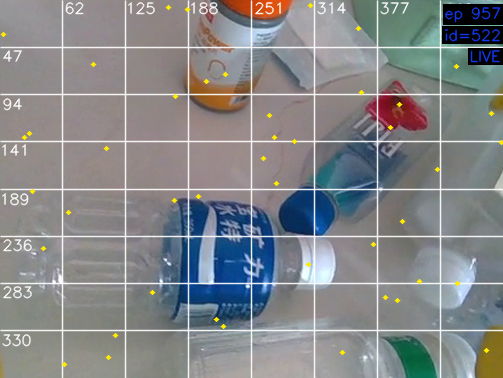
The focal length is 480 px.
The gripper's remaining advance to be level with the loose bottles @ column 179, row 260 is 114 millimetres.
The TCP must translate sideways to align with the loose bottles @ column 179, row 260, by 25 millimetres to the left.
